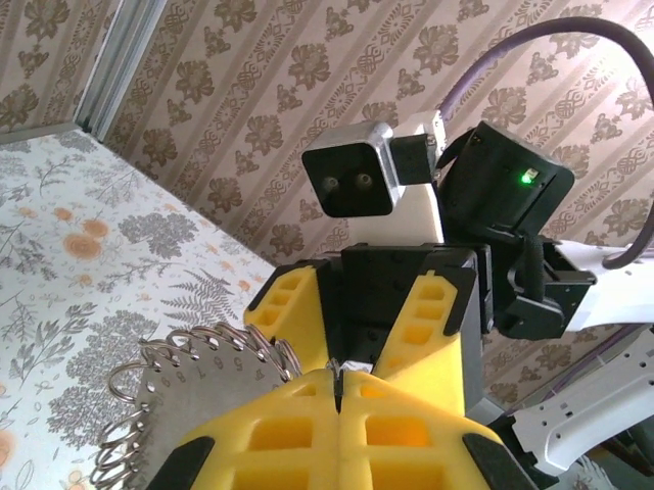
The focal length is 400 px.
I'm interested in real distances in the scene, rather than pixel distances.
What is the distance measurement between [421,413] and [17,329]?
415mm

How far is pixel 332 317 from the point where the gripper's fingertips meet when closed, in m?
0.123

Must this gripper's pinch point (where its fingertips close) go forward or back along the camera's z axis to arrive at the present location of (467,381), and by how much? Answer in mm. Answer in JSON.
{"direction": "forward", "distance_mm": 58}

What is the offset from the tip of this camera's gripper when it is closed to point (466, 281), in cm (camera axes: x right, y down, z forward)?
(5.4, -2.0, 7.0)

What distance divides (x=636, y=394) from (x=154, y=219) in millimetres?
631

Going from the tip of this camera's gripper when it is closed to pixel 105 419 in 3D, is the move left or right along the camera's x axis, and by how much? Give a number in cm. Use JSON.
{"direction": "left", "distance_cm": 19.9}

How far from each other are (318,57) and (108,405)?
0.542 metres

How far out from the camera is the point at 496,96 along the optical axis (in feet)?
2.009

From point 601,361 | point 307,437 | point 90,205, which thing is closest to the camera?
point 307,437

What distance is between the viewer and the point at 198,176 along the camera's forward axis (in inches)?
28.53

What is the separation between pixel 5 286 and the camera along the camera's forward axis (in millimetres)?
376

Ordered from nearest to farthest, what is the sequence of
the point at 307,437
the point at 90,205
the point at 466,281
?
the point at 307,437, the point at 466,281, the point at 90,205

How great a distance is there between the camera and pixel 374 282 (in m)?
0.211

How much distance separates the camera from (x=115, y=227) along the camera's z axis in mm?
524

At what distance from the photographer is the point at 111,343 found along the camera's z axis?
0.402 m

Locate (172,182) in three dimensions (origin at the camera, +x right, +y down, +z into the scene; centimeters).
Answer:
(-29.4, -11.8, 73.7)

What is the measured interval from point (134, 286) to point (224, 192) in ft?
0.985

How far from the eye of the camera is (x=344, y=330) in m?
0.227

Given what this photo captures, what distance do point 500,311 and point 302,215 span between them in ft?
1.632

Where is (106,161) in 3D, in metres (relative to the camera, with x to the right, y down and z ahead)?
(-0.348, -0.130, 0.614)

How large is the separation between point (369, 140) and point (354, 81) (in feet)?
1.640

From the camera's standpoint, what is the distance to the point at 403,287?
0.203 meters

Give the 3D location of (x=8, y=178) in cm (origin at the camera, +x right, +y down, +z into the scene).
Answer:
(-38.7, -8.1, 47.4)

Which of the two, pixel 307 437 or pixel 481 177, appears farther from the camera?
pixel 481 177

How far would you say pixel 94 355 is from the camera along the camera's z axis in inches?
14.99

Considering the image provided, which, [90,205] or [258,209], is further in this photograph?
[258,209]

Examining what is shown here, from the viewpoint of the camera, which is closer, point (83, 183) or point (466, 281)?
point (466, 281)
